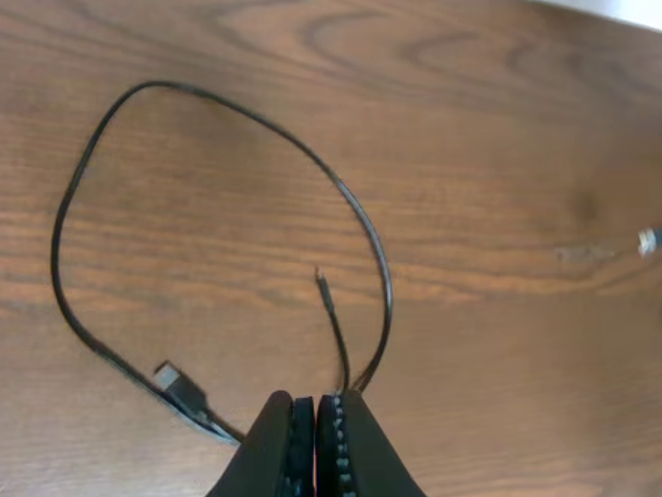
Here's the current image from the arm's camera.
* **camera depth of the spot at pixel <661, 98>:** 63 centimeters
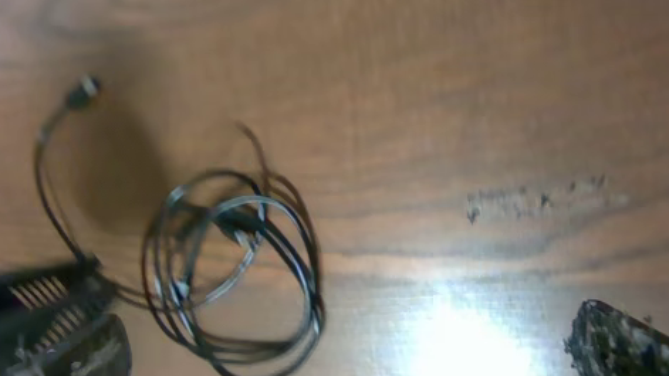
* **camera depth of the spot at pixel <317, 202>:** 31 centimeters
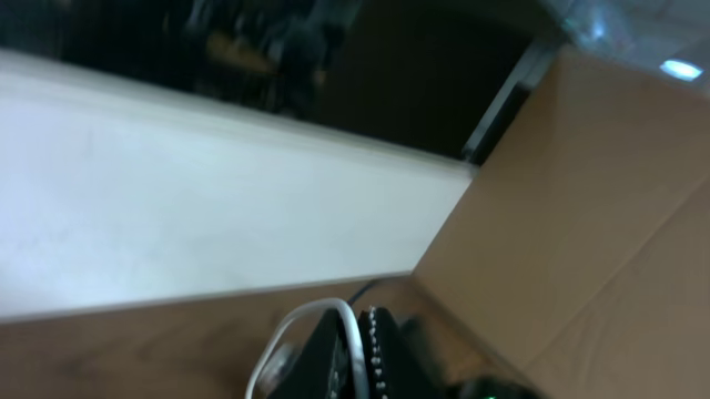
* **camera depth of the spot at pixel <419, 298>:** 108 centimeters
